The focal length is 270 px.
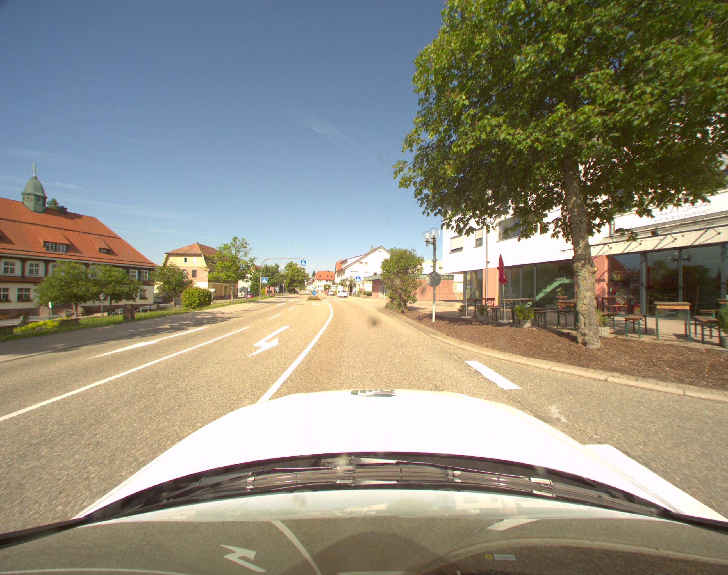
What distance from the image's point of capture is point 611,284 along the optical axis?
37.1 ft

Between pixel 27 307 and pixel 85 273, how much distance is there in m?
10.3

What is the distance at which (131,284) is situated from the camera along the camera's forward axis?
40.9m

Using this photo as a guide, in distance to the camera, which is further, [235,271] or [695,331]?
[235,271]

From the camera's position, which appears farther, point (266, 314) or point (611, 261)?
point (266, 314)

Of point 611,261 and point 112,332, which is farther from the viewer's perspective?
point 611,261

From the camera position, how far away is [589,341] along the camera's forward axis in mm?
5502

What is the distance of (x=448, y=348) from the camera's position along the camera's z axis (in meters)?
6.69

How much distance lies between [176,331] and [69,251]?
5188cm

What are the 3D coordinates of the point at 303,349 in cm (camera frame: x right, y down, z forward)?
(-163, 157, 676)

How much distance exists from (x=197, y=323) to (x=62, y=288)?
3870cm

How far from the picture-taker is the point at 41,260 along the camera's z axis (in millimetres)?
39263

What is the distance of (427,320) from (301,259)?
3223cm

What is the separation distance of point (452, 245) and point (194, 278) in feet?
206

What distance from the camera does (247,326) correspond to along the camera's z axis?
423 inches

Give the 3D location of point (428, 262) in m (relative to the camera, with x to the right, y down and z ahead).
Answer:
(12.19, -4.68, 55.92)

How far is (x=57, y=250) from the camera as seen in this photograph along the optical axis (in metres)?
41.6

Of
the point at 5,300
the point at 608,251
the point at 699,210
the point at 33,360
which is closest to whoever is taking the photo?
the point at 33,360

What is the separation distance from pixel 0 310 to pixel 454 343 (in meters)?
58.0

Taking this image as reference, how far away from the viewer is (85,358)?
19.9 ft

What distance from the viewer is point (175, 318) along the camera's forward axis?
13.6m

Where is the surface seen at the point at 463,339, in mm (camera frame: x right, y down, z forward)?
(2619, 1469, 7590)

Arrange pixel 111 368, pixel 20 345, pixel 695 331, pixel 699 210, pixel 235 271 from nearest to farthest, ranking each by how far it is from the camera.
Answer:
pixel 111 368 < pixel 695 331 < pixel 20 345 < pixel 699 210 < pixel 235 271
